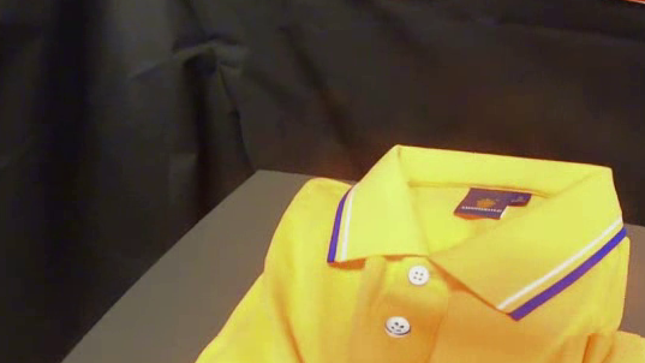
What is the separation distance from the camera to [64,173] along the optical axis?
23.77 inches

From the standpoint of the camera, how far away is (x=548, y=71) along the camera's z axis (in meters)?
0.54

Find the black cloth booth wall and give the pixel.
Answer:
[59, 97]

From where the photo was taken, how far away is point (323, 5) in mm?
684

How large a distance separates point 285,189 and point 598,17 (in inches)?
22.01

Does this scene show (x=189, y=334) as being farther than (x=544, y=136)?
No

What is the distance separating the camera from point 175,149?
2.473ft

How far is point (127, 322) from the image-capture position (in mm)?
212

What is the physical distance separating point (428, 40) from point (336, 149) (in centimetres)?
35.1

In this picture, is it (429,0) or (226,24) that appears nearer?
(429,0)

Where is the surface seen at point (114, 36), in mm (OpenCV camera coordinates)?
(-413, -336, 619)

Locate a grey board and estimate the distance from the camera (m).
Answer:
[143, 362], 0.181 m

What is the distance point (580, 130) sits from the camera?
0.57m

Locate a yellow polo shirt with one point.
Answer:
(529, 350)

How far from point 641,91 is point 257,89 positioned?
0.75 metres

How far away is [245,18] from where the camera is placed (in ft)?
2.43

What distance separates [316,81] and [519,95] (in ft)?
1.34

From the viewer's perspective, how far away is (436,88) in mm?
680

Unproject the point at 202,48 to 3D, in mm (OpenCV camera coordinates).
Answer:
(-259, -325, 743)

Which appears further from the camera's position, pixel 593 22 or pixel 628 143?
pixel 628 143
